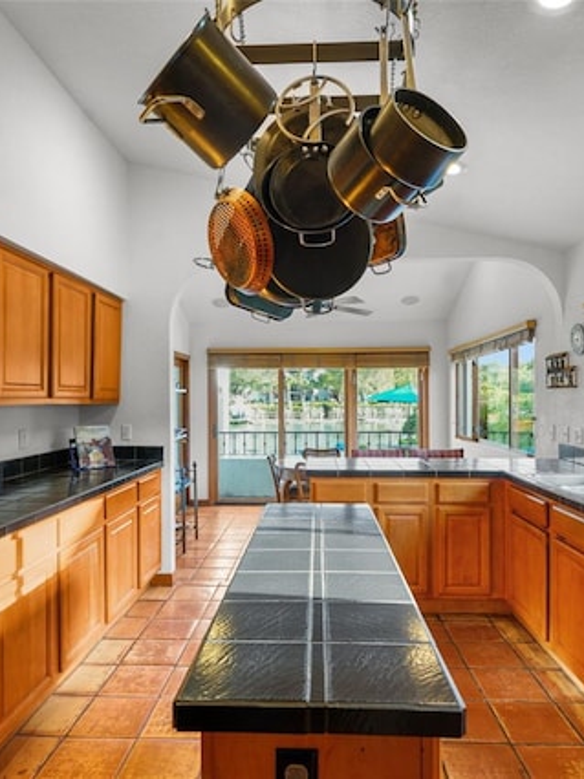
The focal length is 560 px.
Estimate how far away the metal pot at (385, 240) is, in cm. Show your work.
Edge pixels: (402, 214), (369, 266)
Real span ≈ 18.4 cm
Span in pixels = √((402 − 369)² + (266 − 214)²) = 62 px
Depth = focal length × real span / span in pixels = 560 × 18.4 / 62 = 166.2 cm
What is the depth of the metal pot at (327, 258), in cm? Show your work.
Edge pixels: (274, 258), (370, 258)
Real span ≈ 26.1 cm
Span in pixels = 370 − 274 = 96 px
Depth = focal length × real span / span in pixels = 560 × 26.1 / 96 = 152.2 cm
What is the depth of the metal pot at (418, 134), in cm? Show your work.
Edge pixels: (381, 107), (456, 162)
Real span ≈ 18.0 cm
Span in pixels = √((456 − 381)² + (162 − 107)²) = 93 px
Depth = focal length × real span / span in pixels = 560 × 18.0 / 93 = 108.4 cm
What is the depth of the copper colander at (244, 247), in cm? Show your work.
Edge pixels: (241, 188), (241, 291)
Real span ≈ 26.6 cm
Span in pixels = 291 − 188 = 103 px
Depth = focal length × real span / span in pixels = 560 × 26.6 / 103 = 144.6 cm
